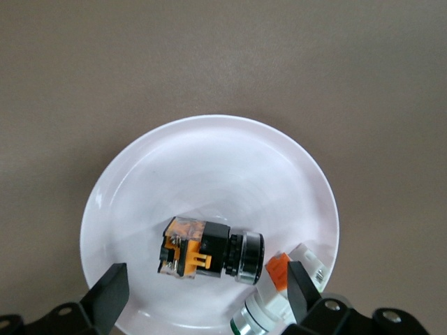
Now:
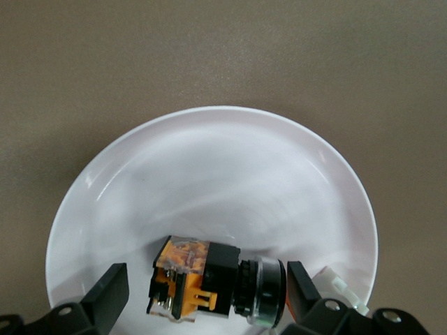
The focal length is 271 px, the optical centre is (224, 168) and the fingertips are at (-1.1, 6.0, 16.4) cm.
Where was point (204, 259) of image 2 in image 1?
[201, 232]
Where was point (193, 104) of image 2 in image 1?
[192, 113]
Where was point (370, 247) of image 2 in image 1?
[333, 226]
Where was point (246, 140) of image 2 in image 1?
[235, 141]
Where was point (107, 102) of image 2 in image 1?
[126, 112]
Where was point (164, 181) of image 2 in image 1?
[170, 173]
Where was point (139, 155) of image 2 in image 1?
[150, 153]
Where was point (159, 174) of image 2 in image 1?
[166, 167]
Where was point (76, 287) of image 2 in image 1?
[103, 257]
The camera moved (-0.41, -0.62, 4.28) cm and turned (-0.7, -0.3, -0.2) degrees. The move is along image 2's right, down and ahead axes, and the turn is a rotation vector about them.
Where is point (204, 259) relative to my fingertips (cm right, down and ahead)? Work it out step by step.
Same point in image 1: (201, 232)
Lens distortion: small
With the camera's turn undone = (201, 232) rotated by (0.7, 0.3, 0.2) degrees = (202, 228)
Shift in y = 228 - 259 = -31 px
Pixels from centre = 228 - 168 = 60 px
Depth = (focal length * move down - pixels from centre * move ahead) / shift = (271 * (-0.62) - 60 * 4.28) / (-31) = (-168.02 - 256.8) / (-31) = -424.82 / (-31) = 13.7 cm
Right of the camera = (x - centre x) * depth / focal length = (204 - 224) * 13.7 / 271 = -1.0 cm
Down from the camera = (y - centre y) * depth / focal length = (259 - 168) * 13.7 / 271 = 4.6 cm
Offset = (right, down, depth) - fingertips = (-1.0, 4.6, 13.7) - (-1.1, 6.0, 16.4) = (0.1, -1.4, -2.7) cm
If I closed now, would that point be between the fingertips? maybe
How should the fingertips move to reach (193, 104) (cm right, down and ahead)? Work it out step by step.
Same point in image 1: (192, 113)
Lens distortion: small
With the camera's turn undone = (192, 113) rotated by (0.7, 0.3, 0.2) degrees = (194, 109)
Shift in y = 109 - 104 = 5 px, too small to triangulate
Depth by eye ≈ 15.0 cm
Right of the camera = (x - centre x) * depth / focal length = (193 - 224) * 15.0 / 271 = -1.7 cm
Down from the camera = (y - centre y) * depth / focal length = (104 - 168) * 15.0 / 271 = -3.5 cm
Offset = (right, down, depth) - fingertips = (-1.7, -3.5, 15.0) - (-1.1, 6.0, 16.4) = (-0.6, -9.5, -1.4) cm
If I closed now, would that point be between the fingertips? no
